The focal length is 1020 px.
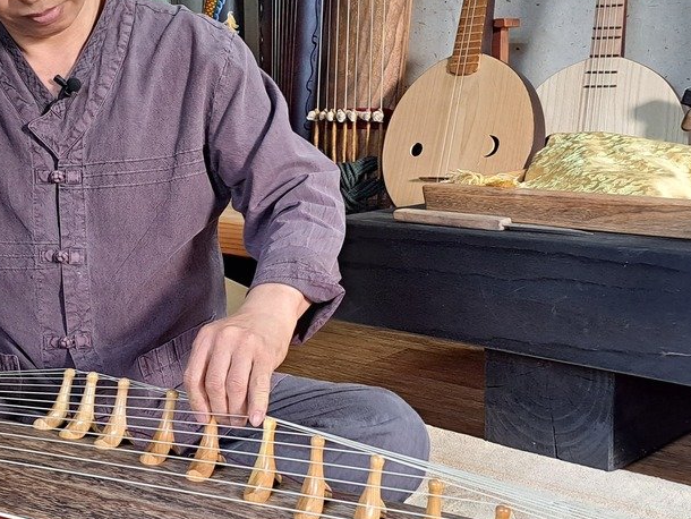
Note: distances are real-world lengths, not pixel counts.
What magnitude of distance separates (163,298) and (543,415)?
75 cm

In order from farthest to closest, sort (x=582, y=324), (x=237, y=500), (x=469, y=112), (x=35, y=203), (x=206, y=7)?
(x=206, y=7) → (x=469, y=112) → (x=582, y=324) → (x=35, y=203) → (x=237, y=500)

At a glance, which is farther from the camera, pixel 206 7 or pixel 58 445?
pixel 206 7

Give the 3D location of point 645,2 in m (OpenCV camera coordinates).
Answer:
(0.71, -0.61, 2.48)

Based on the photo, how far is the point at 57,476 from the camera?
1028mm

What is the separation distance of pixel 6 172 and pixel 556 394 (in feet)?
3.27

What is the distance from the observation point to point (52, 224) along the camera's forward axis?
4.41 ft

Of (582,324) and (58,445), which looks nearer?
(58,445)

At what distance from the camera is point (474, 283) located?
1797 mm

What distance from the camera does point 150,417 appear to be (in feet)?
3.82

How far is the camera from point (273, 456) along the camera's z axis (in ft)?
3.28

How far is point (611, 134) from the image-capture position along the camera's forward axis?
1969mm

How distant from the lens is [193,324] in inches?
58.0

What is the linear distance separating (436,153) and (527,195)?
608mm

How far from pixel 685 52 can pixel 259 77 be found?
1.37 metres

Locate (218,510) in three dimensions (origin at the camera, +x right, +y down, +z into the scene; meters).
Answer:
(-0.12, 0.23, 0.95)

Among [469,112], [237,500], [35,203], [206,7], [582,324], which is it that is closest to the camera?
[237,500]

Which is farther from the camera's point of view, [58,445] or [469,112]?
[469,112]

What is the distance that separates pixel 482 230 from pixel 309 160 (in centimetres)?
47

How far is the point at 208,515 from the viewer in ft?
3.11

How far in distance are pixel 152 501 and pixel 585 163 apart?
1.18m

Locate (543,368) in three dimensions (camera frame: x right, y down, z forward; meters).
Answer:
(0.34, 0.19, 1.81)

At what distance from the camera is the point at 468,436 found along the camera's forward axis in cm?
193
